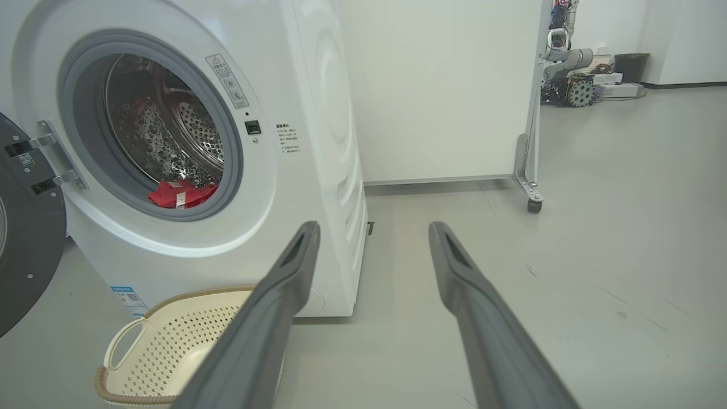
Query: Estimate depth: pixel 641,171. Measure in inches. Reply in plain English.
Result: That's 39.7 in.
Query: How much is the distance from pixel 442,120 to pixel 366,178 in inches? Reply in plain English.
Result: That's roughly 12.8 in.
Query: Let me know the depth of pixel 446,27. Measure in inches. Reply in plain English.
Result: Maybe 30.5 in.
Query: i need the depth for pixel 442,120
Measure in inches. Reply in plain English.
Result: I'd say 35.6 in.
